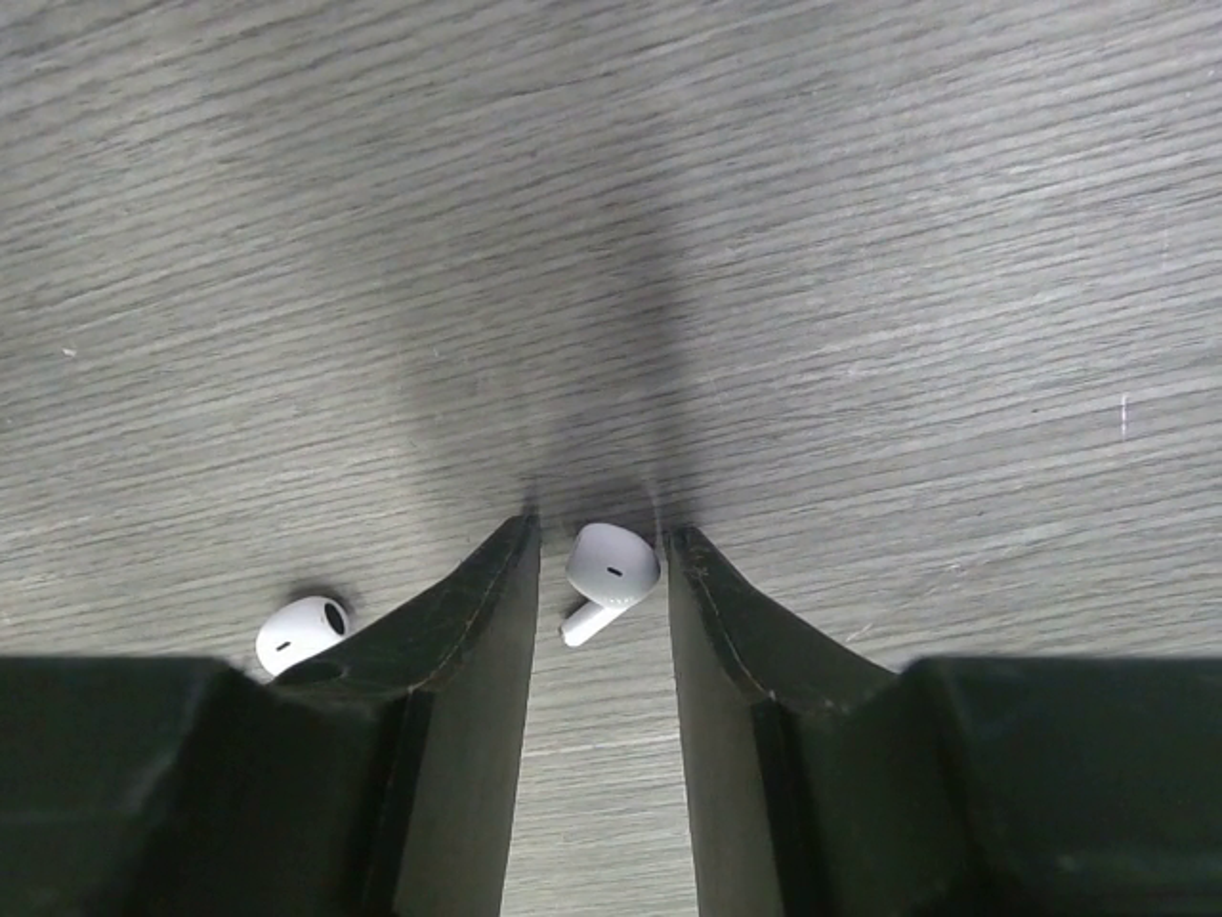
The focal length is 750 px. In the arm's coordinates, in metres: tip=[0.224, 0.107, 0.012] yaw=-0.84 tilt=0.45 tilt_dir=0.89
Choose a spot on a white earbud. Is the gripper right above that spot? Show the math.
White earbud: at (613, 568)
Spot straight below the gripper: (599, 547)
Gap right in the image ≈ 0.004 m
Gap up in the image ≈ -0.001 m
Image right, in the arm's axes = (cos(yaw), sin(yaw)) = (cos(-0.84), sin(-0.84)) = (0.667, -0.745)
Image up, in the arm's axes = (-sin(yaw), cos(yaw)) = (0.745, 0.667)
Move = gap right × image right + gap up × image up = 0.004 × (0.667, -0.745) + (-0.001) × (0.745, 0.667) = (0.002, -0.004) m
Target = tip + move = (0.224, 0.107) + (0.002, -0.004) = (0.226, 0.103) m
Distance to move = √(0.002² + (-0.004)²) = 0.004 m
Lined up (within 0.02 m)? 0.004 < 0.02, so yes
